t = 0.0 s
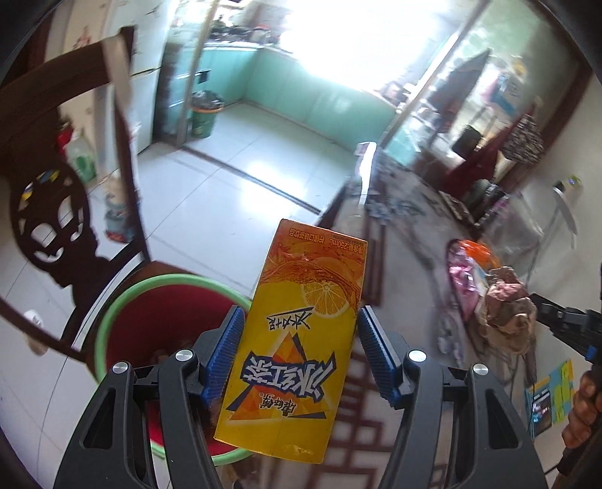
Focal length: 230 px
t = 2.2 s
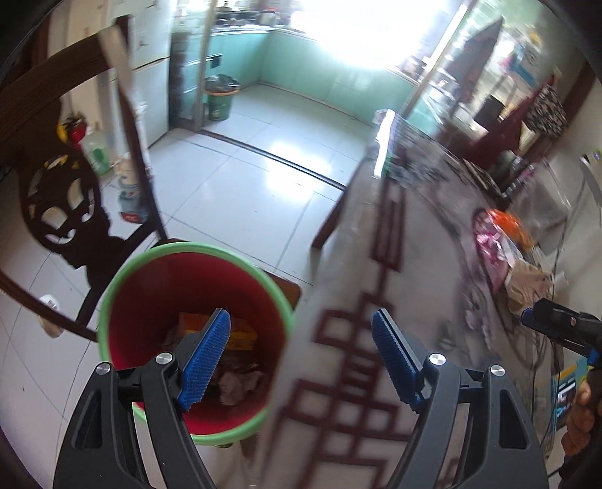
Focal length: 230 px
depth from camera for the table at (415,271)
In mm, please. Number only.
261

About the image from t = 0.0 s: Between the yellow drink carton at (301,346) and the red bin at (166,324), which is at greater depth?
red bin

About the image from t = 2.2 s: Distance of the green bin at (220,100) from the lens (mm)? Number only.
1406

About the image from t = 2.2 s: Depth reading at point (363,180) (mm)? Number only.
352

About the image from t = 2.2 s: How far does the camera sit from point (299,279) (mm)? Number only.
1059

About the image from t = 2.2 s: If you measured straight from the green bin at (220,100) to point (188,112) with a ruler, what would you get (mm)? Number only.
265

